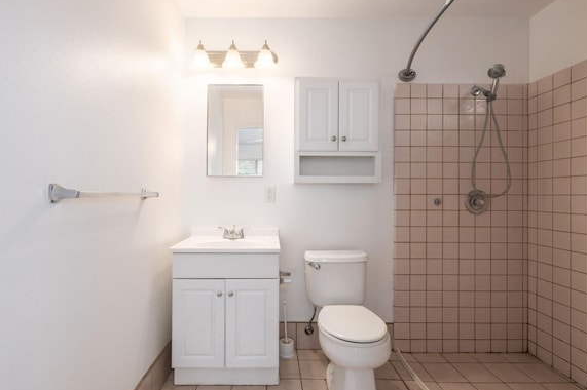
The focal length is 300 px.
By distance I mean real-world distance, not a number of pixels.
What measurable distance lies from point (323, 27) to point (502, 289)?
2.28m

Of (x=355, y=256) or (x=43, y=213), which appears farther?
(x=355, y=256)

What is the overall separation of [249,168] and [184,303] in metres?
0.99

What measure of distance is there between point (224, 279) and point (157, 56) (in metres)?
1.35

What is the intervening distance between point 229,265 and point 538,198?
2.11m

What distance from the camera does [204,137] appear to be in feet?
7.23

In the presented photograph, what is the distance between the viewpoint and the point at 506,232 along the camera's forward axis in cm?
222

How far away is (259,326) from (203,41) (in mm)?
1995

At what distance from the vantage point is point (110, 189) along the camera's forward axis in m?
1.25

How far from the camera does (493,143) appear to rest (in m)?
2.21

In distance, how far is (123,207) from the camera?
4.43 ft

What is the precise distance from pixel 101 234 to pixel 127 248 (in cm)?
23

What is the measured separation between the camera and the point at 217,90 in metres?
2.18

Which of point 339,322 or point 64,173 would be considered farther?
point 339,322

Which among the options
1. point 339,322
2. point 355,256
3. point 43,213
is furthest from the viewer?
point 355,256

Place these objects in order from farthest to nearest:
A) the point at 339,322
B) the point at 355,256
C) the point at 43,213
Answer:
the point at 355,256 > the point at 339,322 > the point at 43,213

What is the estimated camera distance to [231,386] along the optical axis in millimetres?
1741

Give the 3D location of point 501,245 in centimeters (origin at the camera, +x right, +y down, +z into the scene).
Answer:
(147, 36, 222)

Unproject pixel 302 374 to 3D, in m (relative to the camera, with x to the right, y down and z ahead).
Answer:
(0.05, 1.12, 1.89)

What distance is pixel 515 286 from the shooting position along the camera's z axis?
7.28ft

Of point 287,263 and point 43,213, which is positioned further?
point 287,263

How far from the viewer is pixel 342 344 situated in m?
1.50

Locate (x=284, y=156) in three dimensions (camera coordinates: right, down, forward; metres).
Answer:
(-0.07, -0.28, 2.22)
